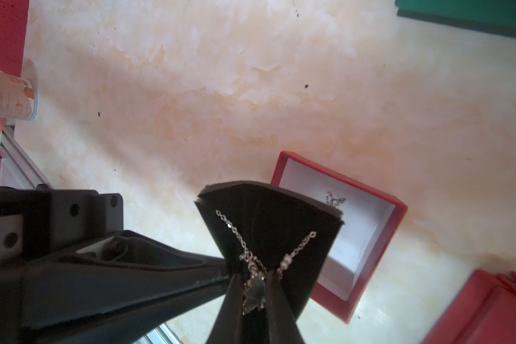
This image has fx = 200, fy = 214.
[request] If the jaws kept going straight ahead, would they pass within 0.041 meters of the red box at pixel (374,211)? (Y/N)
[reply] N
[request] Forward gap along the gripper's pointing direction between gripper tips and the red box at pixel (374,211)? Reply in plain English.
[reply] Looks like 0.058 meters.
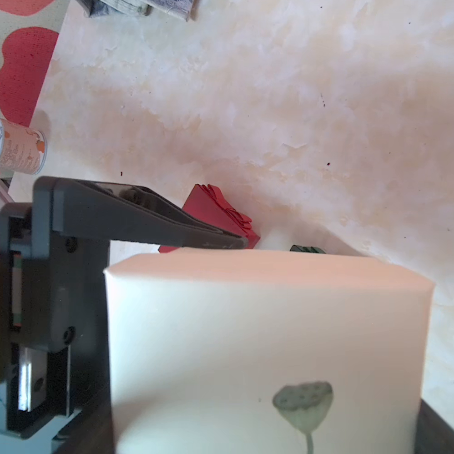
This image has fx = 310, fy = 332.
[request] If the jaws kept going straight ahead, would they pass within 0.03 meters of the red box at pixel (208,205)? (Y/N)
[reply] N
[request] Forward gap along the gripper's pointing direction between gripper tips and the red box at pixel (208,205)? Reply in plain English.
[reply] Looks like 0.225 meters.
